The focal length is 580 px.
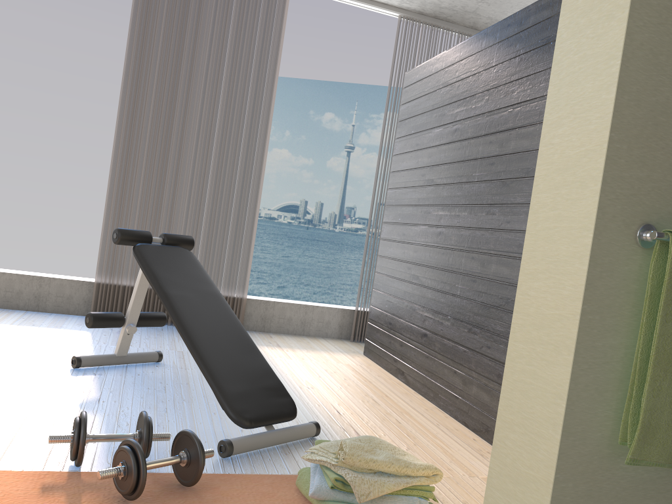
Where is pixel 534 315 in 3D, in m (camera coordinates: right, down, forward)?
(0.40, 0.13, 1.17)

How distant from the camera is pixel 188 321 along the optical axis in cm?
254

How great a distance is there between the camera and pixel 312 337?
15.7 ft

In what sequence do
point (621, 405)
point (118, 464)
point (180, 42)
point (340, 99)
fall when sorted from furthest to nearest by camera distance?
point (340, 99) → point (180, 42) → point (118, 464) → point (621, 405)

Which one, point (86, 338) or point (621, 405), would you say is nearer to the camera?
point (621, 405)

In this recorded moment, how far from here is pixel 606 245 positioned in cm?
105

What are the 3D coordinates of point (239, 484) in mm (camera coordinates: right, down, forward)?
(-321, 772, 1932)

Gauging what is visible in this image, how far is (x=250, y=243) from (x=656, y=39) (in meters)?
3.73

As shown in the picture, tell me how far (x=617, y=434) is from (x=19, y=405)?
223 cm

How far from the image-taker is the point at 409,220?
3922 mm

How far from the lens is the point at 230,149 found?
14.6 ft

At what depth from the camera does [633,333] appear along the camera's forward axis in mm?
1088

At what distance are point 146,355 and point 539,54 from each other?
8.42 feet

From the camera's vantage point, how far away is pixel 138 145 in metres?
4.27

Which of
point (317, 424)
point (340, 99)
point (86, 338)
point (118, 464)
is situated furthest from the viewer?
point (340, 99)

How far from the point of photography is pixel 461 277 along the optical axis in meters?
3.19

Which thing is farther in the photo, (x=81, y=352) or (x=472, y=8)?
(x=472, y=8)

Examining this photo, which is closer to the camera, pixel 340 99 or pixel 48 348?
pixel 48 348

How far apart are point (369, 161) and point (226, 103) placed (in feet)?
98.1

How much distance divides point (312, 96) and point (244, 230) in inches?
1240

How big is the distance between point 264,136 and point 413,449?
9.28 ft

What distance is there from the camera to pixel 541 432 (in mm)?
1105

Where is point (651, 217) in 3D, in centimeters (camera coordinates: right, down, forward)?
(59, -6, 108)
